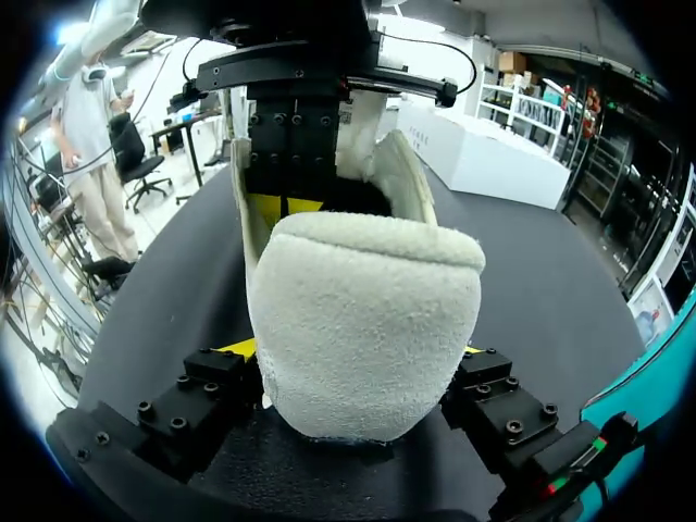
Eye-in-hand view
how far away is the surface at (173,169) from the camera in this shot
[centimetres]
That's 241.6 centimetres.
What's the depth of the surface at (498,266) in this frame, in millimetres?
That's 201 millimetres.
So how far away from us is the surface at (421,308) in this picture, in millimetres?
It's about 54 millimetres away.
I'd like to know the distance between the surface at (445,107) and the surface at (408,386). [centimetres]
Around 11.9 centimetres.
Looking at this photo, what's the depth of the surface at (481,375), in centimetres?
Maybe 6.6 centimetres.
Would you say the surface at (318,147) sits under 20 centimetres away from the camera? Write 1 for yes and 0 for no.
1
